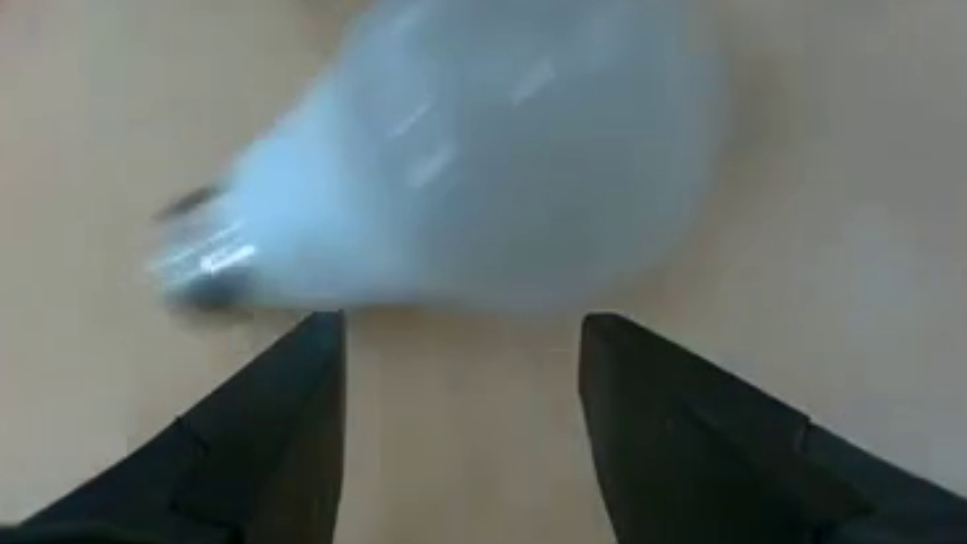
For the tool to point directly at the bulb at pixel (461, 154), does it move up or down in the camera picture?

up

What's the approach-axis offset to the bulb at pixel (461, 154) from the fingertips?

1.2 cm

